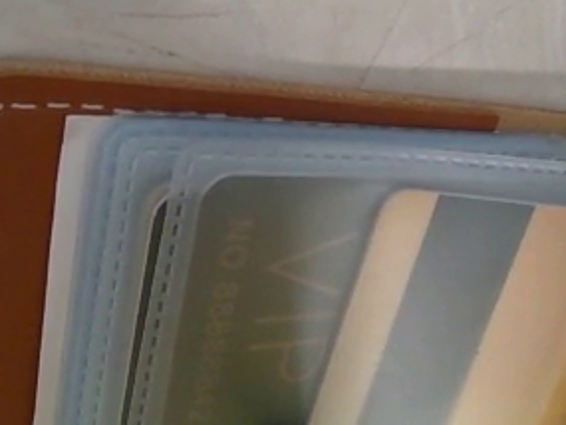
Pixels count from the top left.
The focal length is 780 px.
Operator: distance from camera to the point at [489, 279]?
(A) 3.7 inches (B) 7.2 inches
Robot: A
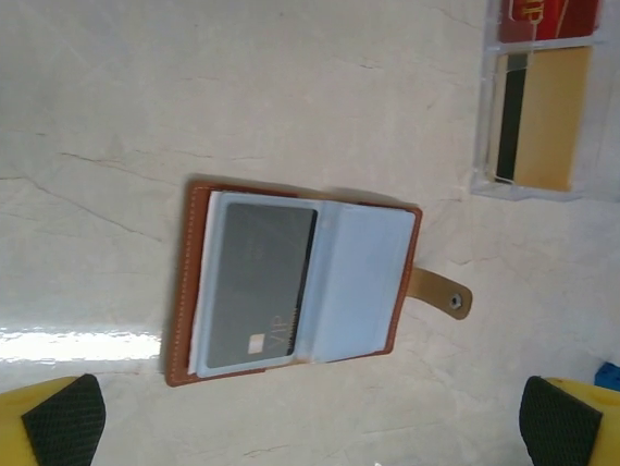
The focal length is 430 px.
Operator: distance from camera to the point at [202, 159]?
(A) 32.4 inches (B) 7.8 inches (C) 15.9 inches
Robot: B
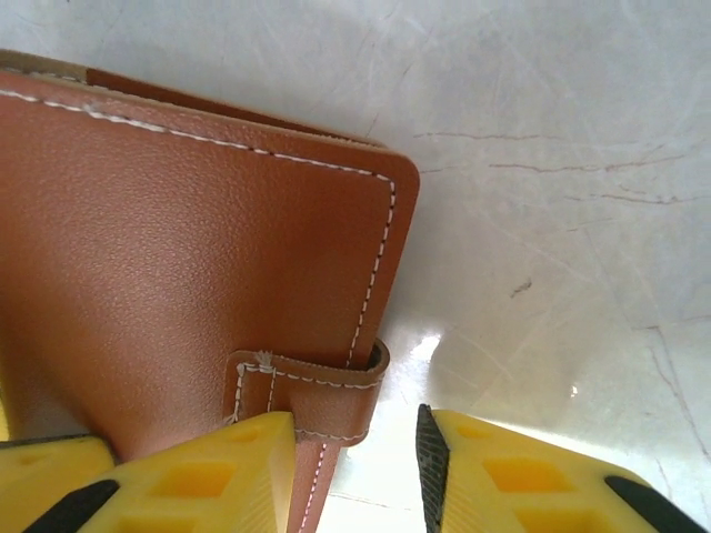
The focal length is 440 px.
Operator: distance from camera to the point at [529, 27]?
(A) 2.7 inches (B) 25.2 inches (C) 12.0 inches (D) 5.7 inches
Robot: A
